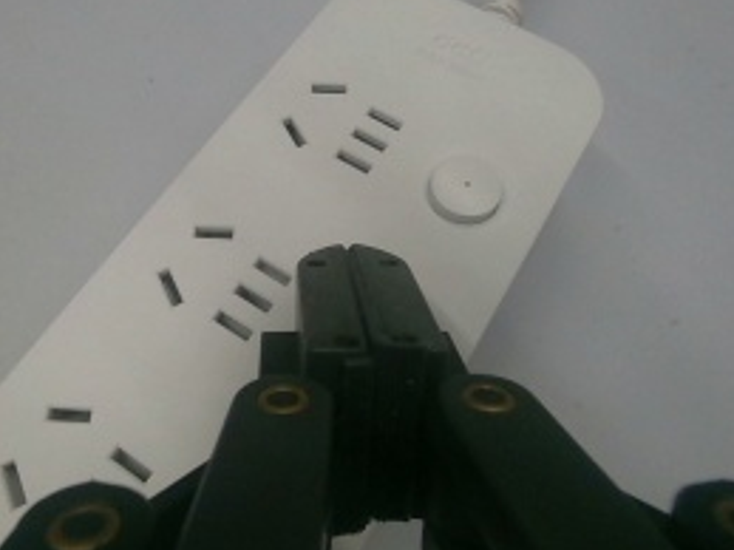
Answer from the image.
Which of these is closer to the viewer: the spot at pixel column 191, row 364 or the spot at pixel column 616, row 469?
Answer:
the spot at pixel column 191, row 364
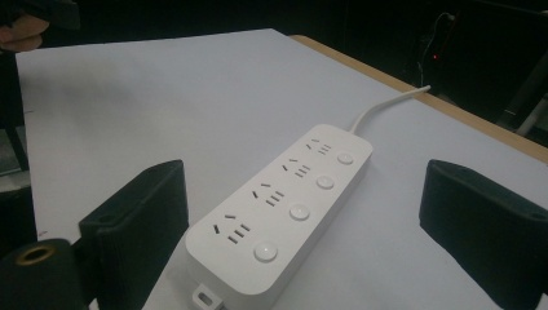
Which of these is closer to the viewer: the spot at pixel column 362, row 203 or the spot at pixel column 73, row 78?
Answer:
the spot at pixel column 362, row 203
